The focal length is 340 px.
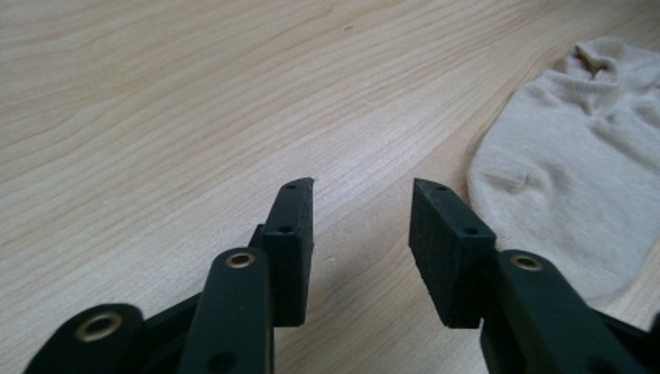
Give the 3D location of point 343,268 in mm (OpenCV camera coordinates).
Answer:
(5, 31, 130)

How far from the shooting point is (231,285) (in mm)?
61

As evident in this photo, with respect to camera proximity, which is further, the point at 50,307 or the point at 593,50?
the point at 593,50

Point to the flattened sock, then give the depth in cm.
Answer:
(575, 194), 14.1 cm

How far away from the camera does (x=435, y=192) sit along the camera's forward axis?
0.09 meters

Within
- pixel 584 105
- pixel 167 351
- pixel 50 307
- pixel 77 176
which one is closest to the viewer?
pixel 167 351

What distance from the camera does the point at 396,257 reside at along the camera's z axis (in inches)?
5.25

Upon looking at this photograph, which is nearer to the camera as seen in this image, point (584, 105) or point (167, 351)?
point (167, 351)

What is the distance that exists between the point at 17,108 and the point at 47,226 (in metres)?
0.07

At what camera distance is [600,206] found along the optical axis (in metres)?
0.14

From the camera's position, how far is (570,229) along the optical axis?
0.14 meters

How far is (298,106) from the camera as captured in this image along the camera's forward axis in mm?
171

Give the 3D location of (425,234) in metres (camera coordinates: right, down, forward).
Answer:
(0.026, 0.013, 0.092)

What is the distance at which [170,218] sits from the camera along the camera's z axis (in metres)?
0.14

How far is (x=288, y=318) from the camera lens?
78mm

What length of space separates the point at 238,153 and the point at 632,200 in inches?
7.05

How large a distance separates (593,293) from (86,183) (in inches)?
8.18

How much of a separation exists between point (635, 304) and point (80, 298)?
8.12 inches
